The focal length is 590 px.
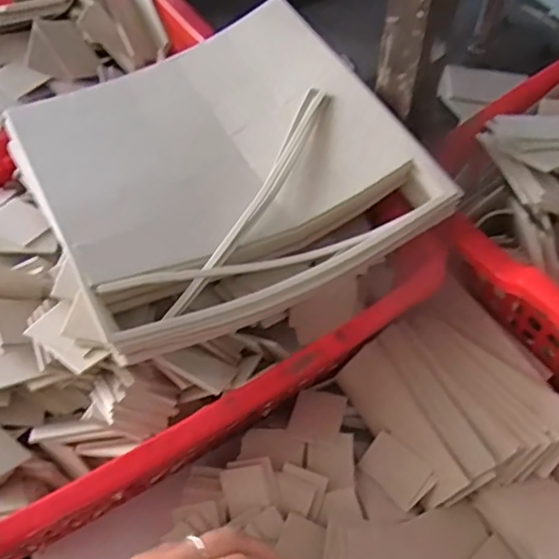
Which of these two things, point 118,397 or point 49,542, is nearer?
point 118,397

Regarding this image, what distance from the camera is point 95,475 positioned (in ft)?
1.202

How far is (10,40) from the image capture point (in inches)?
28.76

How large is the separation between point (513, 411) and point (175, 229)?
309 mm

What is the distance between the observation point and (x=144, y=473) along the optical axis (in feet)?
1.230

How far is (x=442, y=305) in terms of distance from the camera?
1.745 ft

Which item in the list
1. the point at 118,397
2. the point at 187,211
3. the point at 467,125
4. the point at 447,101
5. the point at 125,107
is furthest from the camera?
the point at 447,101

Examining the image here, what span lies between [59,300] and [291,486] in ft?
0.778

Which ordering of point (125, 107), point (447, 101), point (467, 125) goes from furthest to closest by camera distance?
point (447, 101) > point (467, 125) > point (125, 107)

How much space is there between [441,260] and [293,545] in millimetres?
252

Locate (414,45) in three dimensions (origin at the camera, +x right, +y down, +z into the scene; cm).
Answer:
(9.8, -16.9, 43.2)

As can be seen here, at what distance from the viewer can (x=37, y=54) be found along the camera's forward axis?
27.64 inches

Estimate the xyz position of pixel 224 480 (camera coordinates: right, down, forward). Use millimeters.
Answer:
(-46, 168, 483)

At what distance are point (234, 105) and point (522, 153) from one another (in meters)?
0.245

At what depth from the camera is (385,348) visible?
0.522m

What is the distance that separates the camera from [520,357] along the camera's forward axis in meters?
0.507

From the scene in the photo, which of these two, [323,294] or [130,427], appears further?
[323,294]

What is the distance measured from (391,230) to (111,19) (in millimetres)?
504

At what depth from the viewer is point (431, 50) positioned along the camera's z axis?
43.6 cm

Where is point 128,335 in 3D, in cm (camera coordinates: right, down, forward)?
(-9.8, 3.7, 37.8)

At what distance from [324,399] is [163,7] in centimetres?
50.6

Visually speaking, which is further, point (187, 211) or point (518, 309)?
point (518, 309)

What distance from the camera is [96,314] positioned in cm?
39.2
